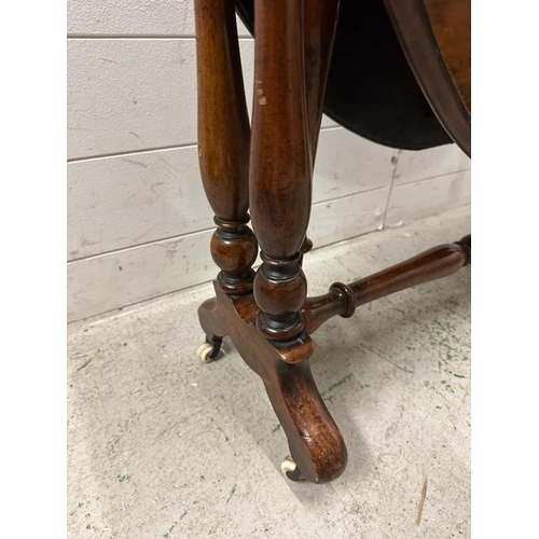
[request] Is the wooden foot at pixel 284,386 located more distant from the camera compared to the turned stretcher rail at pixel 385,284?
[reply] no
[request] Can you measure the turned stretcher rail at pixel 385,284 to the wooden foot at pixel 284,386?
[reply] About 24.4cm.
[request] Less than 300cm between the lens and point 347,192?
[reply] yes
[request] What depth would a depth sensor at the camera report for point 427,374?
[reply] I'd say 95.9cm.
